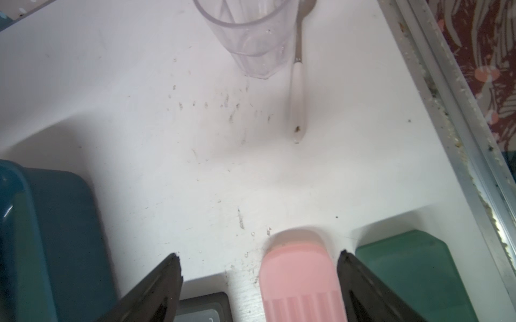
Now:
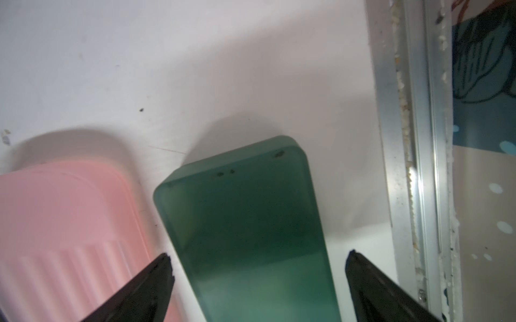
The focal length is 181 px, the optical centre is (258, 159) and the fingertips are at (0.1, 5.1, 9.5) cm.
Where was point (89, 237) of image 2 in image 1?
[318, 287]
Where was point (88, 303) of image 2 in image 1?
out of view
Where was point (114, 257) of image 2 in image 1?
[331, 301]
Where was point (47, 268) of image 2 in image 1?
[295, 306]
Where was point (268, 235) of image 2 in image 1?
[430, 292]
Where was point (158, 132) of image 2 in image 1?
[344, 228]
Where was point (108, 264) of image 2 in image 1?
[328, 305]
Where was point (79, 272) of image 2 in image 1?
[312, 310]
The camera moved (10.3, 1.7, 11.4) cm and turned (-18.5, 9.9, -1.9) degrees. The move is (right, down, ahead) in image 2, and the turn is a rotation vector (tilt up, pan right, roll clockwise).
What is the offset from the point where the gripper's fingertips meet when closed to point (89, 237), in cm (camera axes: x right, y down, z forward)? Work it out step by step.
In image 1: (318, 287)
Lens distortion: small
Without the rotation = (318, 287) rotated by (18.5, -9.9, 1.9) degrees = (276, 212)
Parallax in x = 276 - 89 = 187 px
Pixels from centre = 276 - 258 = 18 px
Depth = (focal length * move right - pixels from centre * move ahead) / parallax = (181 * 10.3 - 18 * 11.4) / 187 = (1864.3 - 205.2) / 187 = 1659.1 / 187 = 8.9 cm
Right of the camera ~ -8.3 cm
Down from the camera ~ 3.6 cm
Offset = (right, down, depth) - fingertips = (-8.3, 3.6, 8.9) - (0.1, 5.1, 9.5) = (-8.4, -1.5, -0.6) cm
Between the fingers? no
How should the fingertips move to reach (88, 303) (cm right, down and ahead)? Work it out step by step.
In image 1: out of view, so can't triangulate
Estimated depth ~ 10.5 cm
Right of the camera ~ -9.9 cm
Down from the camera ~ 7.8 cm
Offset = (right, down, depth) - fingertips = (-9.9, 7.8, 10.5) - (0.1, 5.1, 9.5) = (-10.0, 2.7, 1.0) cm
Between the fingers? no
